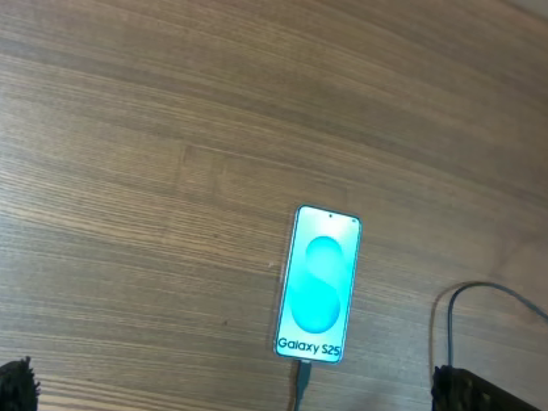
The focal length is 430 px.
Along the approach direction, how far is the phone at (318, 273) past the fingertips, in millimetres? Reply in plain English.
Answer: The forward offset of the phone at (318, 273) from the gripper's fingertips along the gripper's axis is 287 mm.
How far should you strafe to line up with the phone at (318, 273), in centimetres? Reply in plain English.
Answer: The side-to-side move that centers the gripper on the phone at (318, 273) is 7.4 cm to the right.
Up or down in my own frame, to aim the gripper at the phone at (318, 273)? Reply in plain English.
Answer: In the end effector's frame, pointing straight at the phone at (318, 273) requires the gripper to move down.
